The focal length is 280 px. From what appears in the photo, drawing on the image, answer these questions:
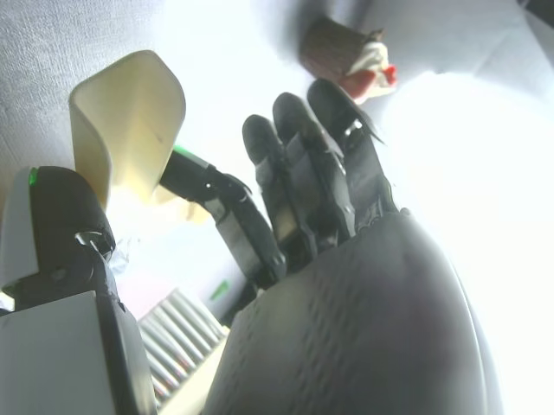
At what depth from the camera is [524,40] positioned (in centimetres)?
22.3

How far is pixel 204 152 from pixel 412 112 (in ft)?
0.78

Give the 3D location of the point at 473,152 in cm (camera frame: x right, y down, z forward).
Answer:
(20.2, -7.1, 31.5)

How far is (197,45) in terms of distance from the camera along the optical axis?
0.16 meters

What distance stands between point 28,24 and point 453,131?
1.134 ft

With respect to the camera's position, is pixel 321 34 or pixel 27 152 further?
pixel 321 34

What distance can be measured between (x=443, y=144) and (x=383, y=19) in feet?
0.50

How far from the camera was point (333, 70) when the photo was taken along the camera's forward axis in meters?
0.23

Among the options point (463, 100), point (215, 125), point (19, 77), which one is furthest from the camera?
point (463, 100)

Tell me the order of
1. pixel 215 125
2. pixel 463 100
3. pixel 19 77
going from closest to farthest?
pixel 19 77, pixel 215 125, pixel 463 100

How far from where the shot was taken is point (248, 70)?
8.22 inches

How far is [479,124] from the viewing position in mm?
286

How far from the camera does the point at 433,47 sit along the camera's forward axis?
26.5cm

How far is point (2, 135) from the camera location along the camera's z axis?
0.11 m

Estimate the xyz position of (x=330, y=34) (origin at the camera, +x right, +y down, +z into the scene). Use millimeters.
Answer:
(30, -150, 231)

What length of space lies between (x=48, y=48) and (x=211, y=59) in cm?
9.0

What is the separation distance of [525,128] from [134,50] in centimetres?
32.2

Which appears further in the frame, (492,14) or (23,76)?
(492,14)

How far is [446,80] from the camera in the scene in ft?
0.90

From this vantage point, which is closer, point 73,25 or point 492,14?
point 73,25

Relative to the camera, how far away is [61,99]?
0.392 ft

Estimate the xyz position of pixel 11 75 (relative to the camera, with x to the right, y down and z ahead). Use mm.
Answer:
(-104, -52, 100)

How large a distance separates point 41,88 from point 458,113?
0.33m
